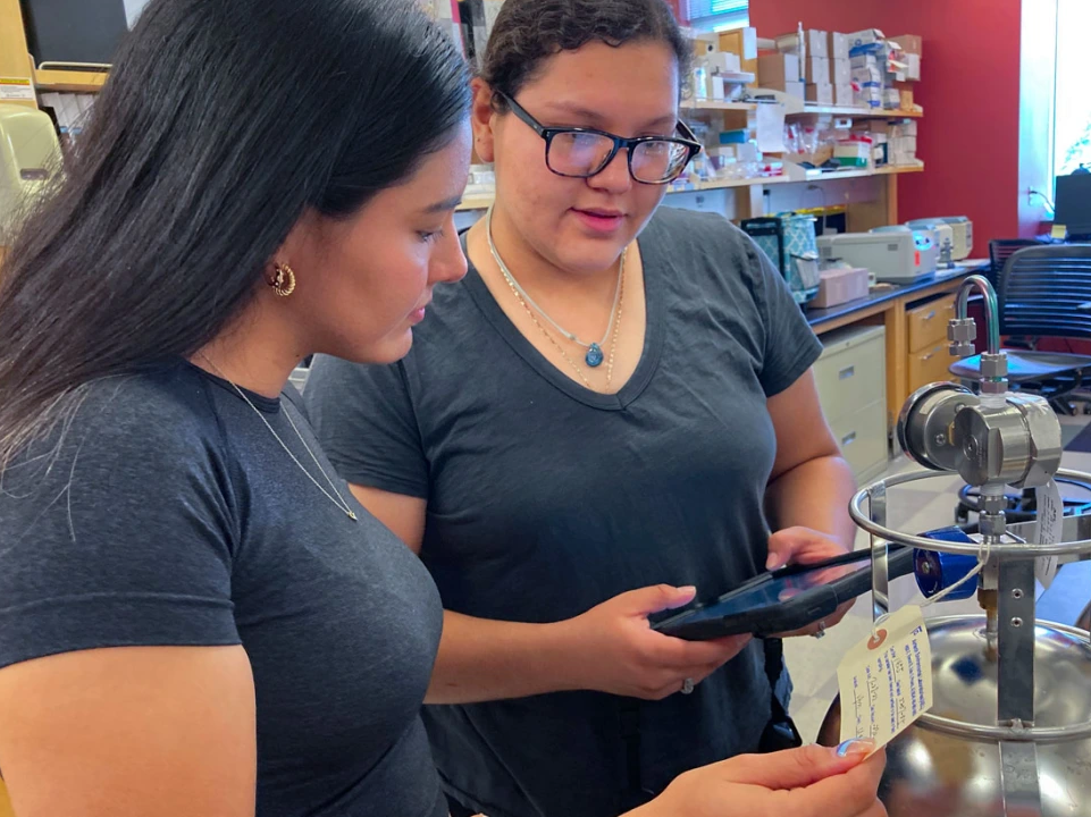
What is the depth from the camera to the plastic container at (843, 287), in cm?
435.4
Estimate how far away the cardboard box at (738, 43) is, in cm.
484.0
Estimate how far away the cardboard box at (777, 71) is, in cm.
502.0
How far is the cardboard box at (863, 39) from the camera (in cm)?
572.7
